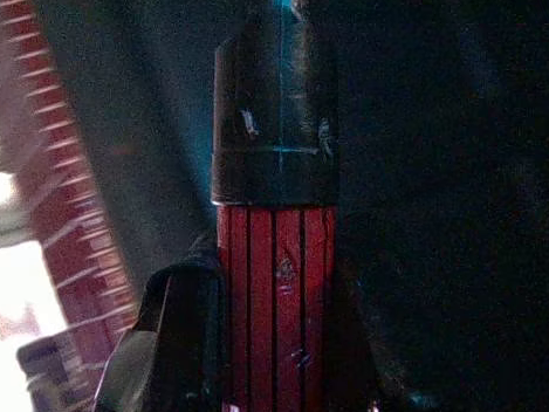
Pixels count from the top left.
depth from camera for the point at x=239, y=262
About 80 mm
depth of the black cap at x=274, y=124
About 78 mm
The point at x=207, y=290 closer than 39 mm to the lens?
No
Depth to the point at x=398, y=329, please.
About 64 mm
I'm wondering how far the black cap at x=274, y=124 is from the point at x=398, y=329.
About 37 mm
